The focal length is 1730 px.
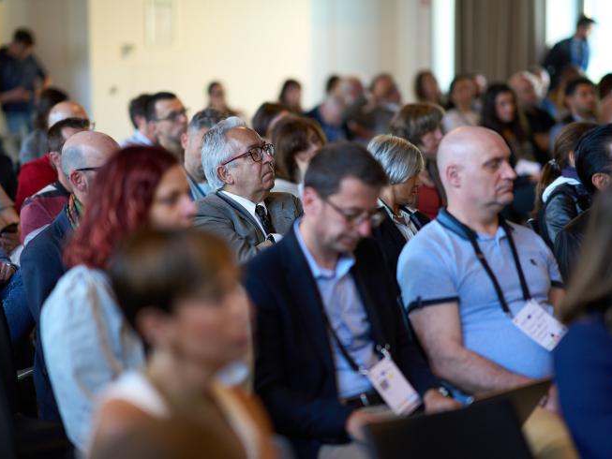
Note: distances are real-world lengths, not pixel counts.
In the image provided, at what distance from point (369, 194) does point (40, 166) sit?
5113 millimetres

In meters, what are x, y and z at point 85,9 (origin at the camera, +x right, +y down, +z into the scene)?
(-2.63, -2.63, 20.64)

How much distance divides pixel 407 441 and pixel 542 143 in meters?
11.3

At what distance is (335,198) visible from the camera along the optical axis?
4.48m

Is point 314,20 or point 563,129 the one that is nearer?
point 563,129

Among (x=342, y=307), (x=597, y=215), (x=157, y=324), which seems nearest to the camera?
(x=157, y=324)

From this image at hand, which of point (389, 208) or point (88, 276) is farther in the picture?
point (389, 208)

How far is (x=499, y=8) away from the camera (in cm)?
2209

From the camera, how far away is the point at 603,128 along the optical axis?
687 cm

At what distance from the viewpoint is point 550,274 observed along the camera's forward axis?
5.53 m

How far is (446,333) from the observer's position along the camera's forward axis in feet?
16.5

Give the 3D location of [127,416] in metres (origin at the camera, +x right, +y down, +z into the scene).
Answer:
(-0.28, 0.30, 2.76)

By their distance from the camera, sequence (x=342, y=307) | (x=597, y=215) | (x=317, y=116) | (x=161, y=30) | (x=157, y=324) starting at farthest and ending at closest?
1. (x=161, y=30)
2. (x=317, y=116)
3. (x=342, y=307)
4. (x=597, y=215)
5. (x=157, y=324)

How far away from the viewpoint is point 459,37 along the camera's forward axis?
22.3 meters

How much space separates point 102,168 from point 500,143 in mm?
1819

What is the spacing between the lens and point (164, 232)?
2890 millimetres

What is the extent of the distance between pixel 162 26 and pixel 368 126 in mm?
5471

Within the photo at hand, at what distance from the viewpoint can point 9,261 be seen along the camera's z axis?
728cm

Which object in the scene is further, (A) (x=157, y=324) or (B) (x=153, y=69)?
(B) (x=153, y=69)

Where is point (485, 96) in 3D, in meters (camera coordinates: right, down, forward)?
(1.45, -1.08, 14.00)

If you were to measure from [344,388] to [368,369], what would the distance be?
0.28 feet

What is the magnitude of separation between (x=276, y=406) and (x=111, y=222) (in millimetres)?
676

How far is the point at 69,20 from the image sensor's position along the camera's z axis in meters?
21.3
